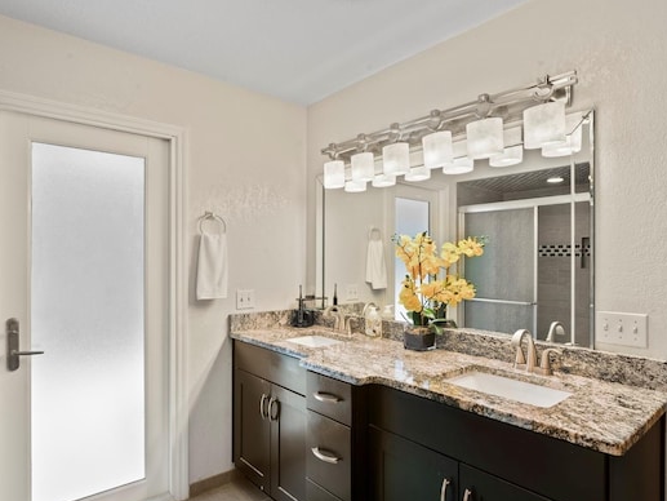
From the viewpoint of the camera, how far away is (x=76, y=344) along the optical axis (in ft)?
7.23

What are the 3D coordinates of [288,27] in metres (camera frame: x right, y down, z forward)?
(-0.20, -1.02, 1.99)

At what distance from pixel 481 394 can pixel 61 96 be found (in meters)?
2.28

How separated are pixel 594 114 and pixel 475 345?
3.49 ft

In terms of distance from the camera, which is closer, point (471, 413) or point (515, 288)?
point (471, 413)

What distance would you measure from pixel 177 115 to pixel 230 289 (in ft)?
3.42

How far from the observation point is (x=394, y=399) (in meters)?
1.56

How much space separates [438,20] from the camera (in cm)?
190

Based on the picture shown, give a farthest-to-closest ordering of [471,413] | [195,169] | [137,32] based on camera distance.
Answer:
[195,169] > [137,32] > [471,413]

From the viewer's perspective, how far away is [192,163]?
2.51 meters

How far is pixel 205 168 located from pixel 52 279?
96cm

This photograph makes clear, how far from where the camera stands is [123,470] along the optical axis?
2323 mm

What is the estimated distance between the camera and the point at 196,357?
2505 millimetres

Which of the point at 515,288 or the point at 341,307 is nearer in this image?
the point at 515,288

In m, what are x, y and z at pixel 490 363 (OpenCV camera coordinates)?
(0.67, 0.48, 1.76)

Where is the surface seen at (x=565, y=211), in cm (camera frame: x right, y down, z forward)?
(93, -16, 164)

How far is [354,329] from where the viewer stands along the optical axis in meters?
2.58

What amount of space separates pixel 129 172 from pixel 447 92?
1703 mm

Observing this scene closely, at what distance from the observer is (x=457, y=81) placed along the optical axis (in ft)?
6.65

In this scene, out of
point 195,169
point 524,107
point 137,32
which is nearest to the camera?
point 524,107

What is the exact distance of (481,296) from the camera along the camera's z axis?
1.95m

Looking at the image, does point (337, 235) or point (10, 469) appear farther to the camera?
point (337, 235)

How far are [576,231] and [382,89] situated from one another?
4.41ft
